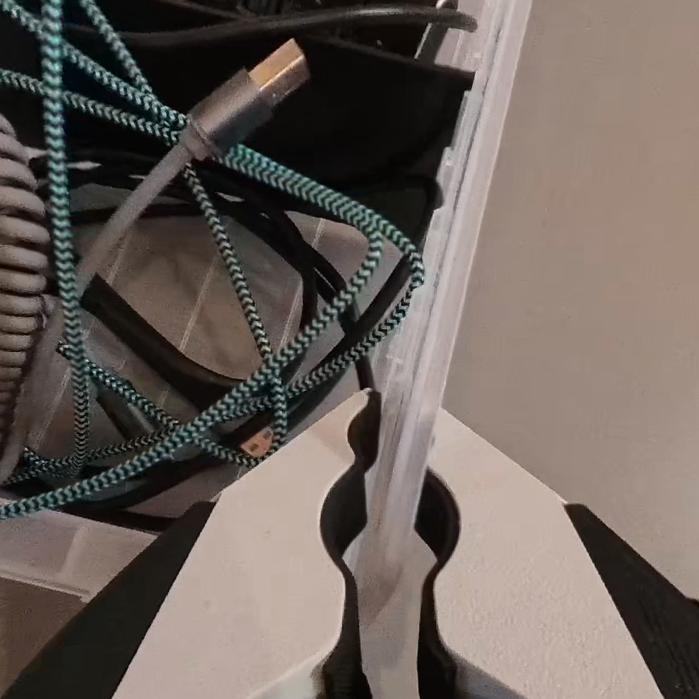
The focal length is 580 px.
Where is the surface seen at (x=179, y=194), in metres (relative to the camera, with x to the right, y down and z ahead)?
(-0.060, -0.053, 0.227)

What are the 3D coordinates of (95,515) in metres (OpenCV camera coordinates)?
(-0.078, 0.054, 0.180)

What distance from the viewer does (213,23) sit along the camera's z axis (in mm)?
166

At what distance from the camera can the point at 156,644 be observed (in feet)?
0.226

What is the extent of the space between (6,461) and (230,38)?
0.127 metres

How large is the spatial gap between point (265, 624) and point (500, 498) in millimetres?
43

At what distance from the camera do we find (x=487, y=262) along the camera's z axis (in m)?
0.235

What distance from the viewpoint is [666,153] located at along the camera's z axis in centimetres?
26.1

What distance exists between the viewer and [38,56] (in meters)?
0.174

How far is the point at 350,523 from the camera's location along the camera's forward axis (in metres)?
0.100

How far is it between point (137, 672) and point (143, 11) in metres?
0.160

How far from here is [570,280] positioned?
0.232 m

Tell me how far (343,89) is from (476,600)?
14.4cm

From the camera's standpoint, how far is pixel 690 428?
0.203 meters

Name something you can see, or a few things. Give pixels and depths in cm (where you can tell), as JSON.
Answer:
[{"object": "clear bin", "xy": [493, 116]}, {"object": "bare USB plug", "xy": [271, 76], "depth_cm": 13.7}]
